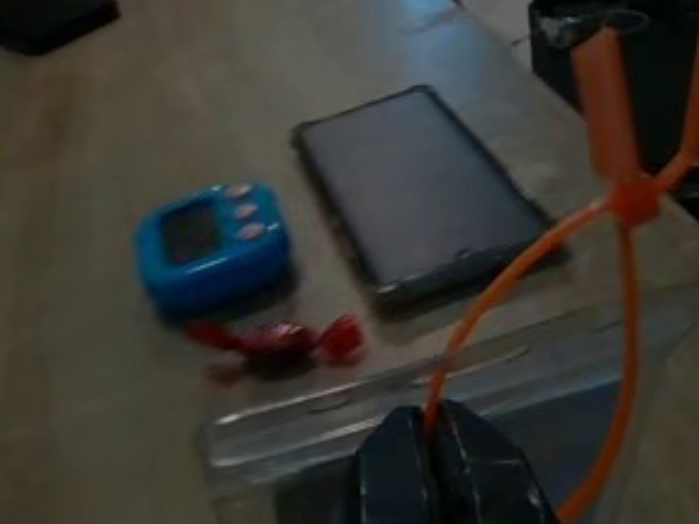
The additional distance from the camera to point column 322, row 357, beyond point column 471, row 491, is 0.243 m.
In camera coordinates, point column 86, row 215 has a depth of 0.469 m.
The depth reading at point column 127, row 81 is 0.616 m.
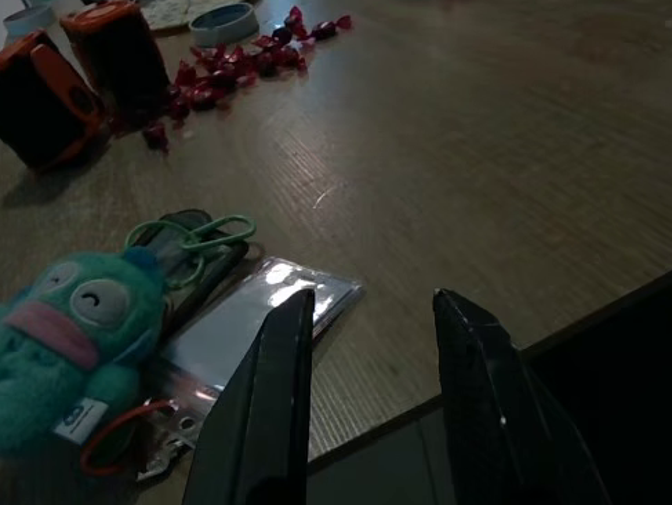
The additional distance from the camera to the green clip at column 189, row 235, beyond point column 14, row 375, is 0.098 m.
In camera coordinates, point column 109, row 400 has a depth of 0.221 m.
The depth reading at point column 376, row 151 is 0.370 m.
